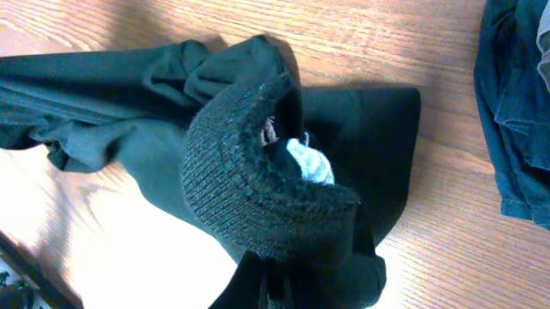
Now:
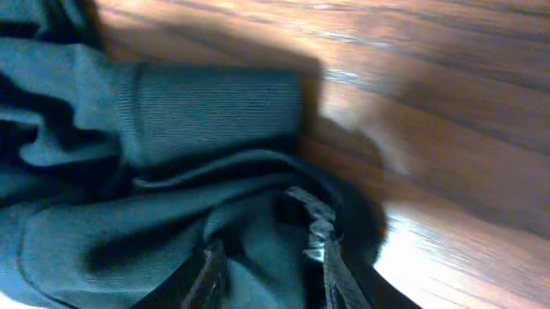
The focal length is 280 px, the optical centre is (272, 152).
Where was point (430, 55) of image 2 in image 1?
[374, 73]
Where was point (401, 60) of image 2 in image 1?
[365, 74]
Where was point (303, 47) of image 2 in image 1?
[331, 68]
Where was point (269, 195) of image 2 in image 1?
[314, 118]
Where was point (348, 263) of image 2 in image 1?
on the gripper
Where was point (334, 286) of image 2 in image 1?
on the gripper
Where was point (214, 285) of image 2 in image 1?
on the gripper
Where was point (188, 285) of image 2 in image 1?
on the gripper
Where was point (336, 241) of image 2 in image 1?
on the gripper
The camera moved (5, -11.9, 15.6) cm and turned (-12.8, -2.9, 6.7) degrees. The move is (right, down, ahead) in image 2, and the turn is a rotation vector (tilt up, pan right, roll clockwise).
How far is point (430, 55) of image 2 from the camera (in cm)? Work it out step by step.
In image 1: (374, 73)
Lens distortion: small
With the camera's turn undone = (374, 73) rotated by (12.8, 2.9, -6.7) degrees = (387, -17)
Parallax in y = -17 - 55 = -72 px
Pixels from centre = -17 - 152 = -169 px
Depth = (focal length * move down - pixels from centre * move ahead) / parallax = (280 * (-11.9) - (-169) * 15.6) / (-72) = (-3332 - (-2636.4)) / (-72) = -695.6 / (-72) = 9.7 cm
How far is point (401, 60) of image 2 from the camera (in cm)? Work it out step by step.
In image 1: (365, 74)
Lens distortion: small
With the camera's turn undone = (365, 74) rotated by (12.8, 2.9, -6.7) degrees = (376, -14)
Parallax in y = -14 - 60 = -74 px
Pixels from centre = -14 - 152 = -166 px
Depth = (focal length * move down - pixels from centre * move ahead) / parallax = (280 * (-11.9) - (-166) * 15.6) / (-74) = (-3332 - (-2589.6)) / (-74) = -742.4 / (-74) = 10.0 cm
